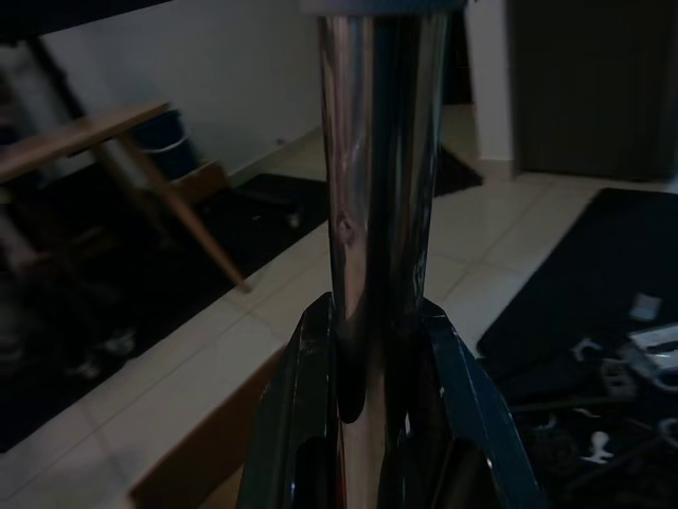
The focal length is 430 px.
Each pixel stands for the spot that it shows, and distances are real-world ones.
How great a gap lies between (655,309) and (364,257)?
1.170 m

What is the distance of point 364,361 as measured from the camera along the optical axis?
8.0cm

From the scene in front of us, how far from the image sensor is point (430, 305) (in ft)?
0.305

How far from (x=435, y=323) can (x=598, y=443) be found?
898mm

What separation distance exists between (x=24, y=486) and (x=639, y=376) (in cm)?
143.9

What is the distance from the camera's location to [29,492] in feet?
3.339

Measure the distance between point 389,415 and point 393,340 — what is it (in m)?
0.020

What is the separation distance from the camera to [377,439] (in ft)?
0.299

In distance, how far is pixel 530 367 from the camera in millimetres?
941

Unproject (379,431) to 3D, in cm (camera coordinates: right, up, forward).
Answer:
(0.8, -3.7, 9.0)

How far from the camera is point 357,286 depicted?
73mm

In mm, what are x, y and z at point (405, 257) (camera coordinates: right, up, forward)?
(11, 0, 70)

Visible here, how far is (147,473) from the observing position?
0.792 meters

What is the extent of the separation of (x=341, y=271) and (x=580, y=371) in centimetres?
98.6

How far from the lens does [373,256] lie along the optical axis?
0.227 ft

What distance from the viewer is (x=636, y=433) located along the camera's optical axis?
78.2 cm

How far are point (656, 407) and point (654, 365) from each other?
0.095m

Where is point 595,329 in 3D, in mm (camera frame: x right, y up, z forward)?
(595, -167, 978)
